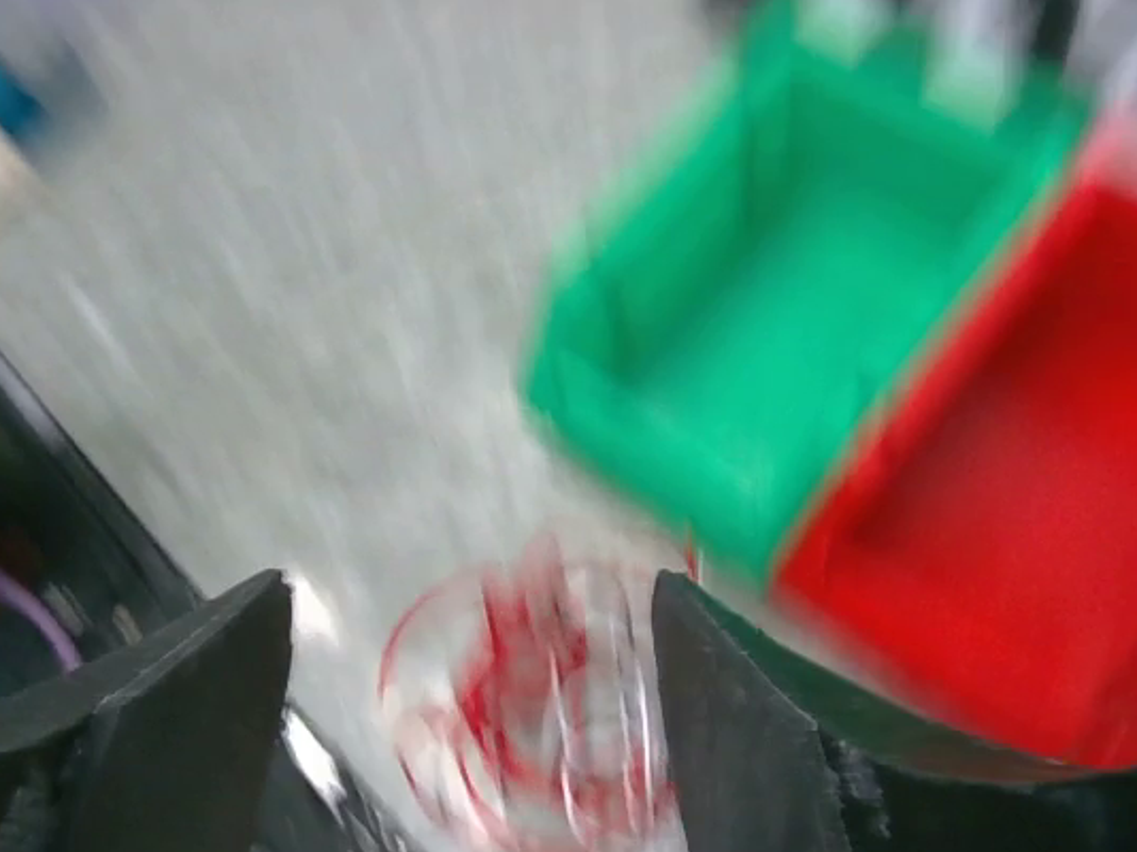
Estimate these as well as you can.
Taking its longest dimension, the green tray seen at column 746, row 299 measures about 19 cm.
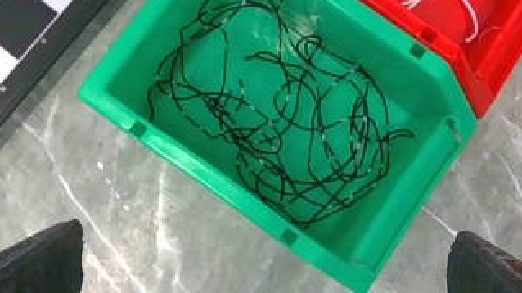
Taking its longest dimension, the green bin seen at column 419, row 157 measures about 18 cm.
